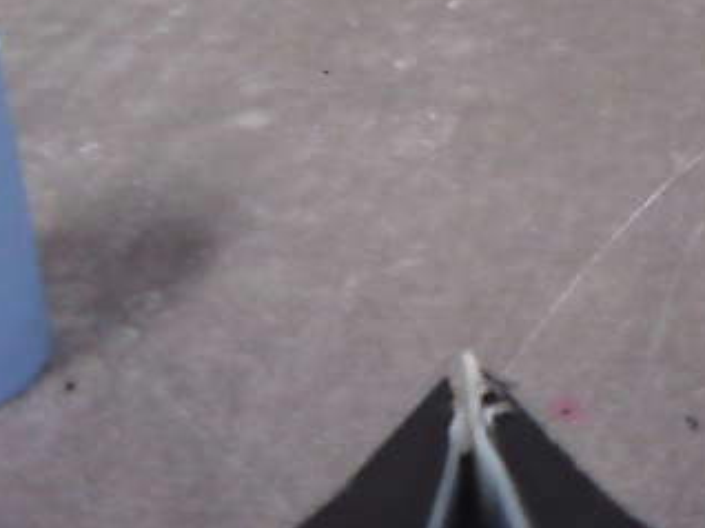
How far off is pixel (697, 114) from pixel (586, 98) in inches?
2.0 inches.
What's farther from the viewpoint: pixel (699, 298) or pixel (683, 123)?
Pixel (683, 123).
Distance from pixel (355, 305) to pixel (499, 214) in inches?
2.9 inches.
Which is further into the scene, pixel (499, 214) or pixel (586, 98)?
Pixel (586, 98).
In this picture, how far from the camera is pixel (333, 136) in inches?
17.8 inches.
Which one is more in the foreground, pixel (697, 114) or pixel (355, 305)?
Pixel (355, 305).
